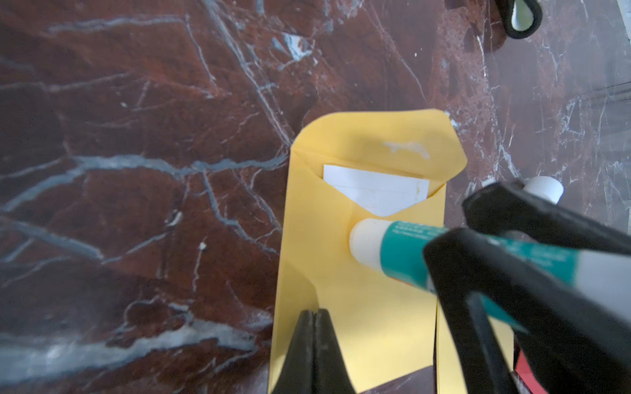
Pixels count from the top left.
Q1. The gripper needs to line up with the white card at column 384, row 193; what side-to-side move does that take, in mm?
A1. Around 37 mm to the right.

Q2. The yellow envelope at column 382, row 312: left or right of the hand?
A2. That's right.

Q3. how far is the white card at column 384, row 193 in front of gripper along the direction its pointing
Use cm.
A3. It's 4.3 cm.

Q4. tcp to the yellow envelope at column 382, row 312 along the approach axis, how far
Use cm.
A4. Around 1.6 cm forward.

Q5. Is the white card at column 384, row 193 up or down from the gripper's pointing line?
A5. Move the gripper up.

